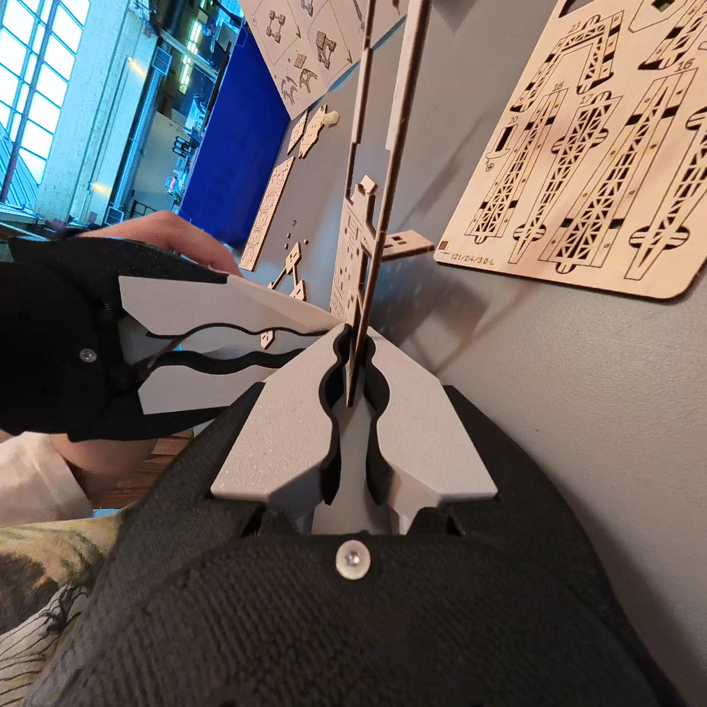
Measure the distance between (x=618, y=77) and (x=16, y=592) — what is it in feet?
1.35

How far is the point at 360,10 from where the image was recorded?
268 mm

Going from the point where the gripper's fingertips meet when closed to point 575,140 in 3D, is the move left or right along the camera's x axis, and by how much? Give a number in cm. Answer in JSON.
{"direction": "right", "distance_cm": 7.9}

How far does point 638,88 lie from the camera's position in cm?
9.5

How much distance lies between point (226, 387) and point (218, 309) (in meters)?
0.04

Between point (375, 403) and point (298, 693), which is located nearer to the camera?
point (298, 693)

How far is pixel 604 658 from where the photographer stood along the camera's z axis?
40 millimetres

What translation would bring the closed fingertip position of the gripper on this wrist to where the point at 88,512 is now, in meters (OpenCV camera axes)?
(-0.251, 0.165, 0.128)

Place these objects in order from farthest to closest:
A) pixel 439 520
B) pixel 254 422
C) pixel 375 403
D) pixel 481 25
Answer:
pixel 481 25 → pixel 375 403 → pixel 254 422 → pixel 439 520

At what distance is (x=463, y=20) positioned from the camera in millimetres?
183

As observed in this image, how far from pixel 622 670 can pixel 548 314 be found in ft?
0.29

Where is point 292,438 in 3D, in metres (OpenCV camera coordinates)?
(-0.016, 0.022, 0.076)

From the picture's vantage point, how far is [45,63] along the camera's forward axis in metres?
4.26

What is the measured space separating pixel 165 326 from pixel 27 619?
0.23 meters

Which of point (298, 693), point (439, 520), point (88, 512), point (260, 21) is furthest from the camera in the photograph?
point (260, 21)

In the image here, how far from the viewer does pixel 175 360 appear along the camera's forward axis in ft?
0.46

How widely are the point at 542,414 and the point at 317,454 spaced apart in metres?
0.07

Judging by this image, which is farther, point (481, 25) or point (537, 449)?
point (481, 25)

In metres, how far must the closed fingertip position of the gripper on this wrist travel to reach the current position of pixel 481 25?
0.19

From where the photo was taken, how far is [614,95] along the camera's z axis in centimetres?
10.0

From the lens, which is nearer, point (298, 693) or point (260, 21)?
point (298, 693)

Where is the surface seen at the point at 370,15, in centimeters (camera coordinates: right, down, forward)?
(0.7, -13.4, 11.7)

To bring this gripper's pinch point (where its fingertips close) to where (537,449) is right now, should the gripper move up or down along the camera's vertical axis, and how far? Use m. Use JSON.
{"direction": "down", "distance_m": 0.044}

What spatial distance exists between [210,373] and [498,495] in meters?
0.13

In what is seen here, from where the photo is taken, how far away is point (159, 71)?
4.87m

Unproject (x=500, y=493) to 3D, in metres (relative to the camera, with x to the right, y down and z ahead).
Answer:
(0.032, 0.030, 0.064)

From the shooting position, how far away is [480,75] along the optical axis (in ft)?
0.52
